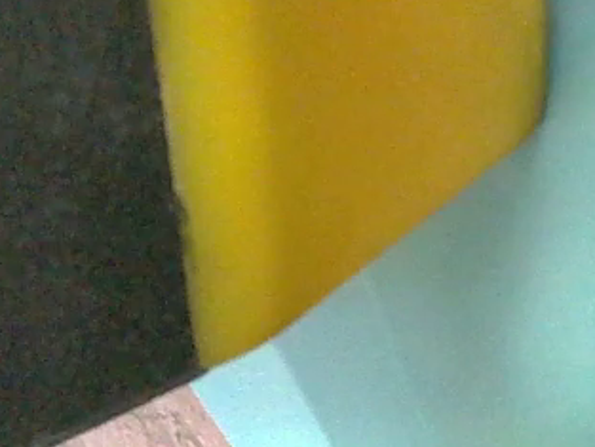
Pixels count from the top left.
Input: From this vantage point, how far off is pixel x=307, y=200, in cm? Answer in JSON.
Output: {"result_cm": 4.5}
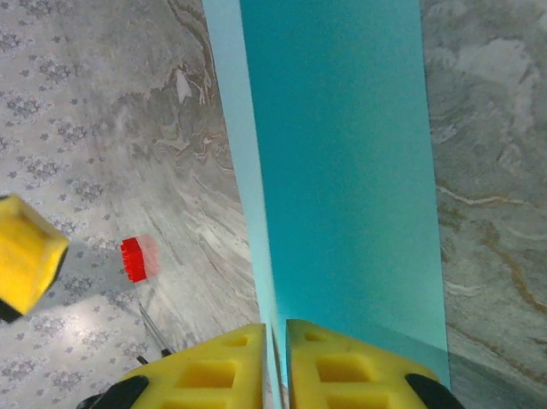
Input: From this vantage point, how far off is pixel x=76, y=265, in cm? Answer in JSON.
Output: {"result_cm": 66.1}
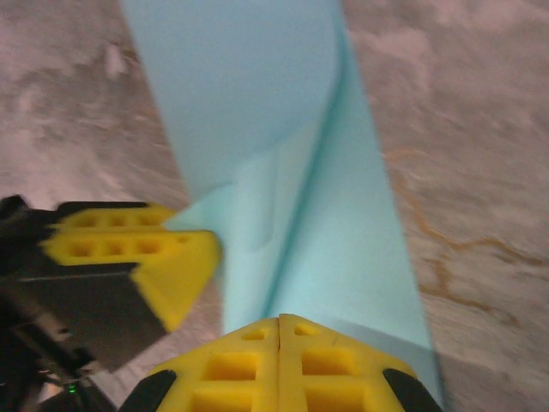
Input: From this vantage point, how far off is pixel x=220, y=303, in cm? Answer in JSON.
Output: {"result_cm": 16.6}
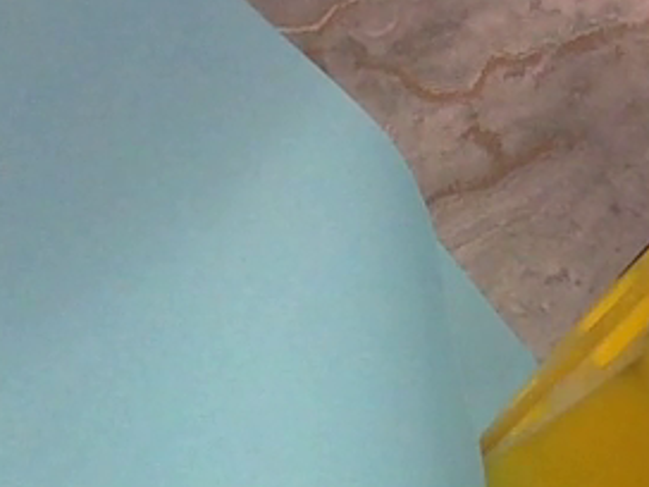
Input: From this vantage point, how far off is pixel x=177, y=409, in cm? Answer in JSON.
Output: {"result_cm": 13.3}
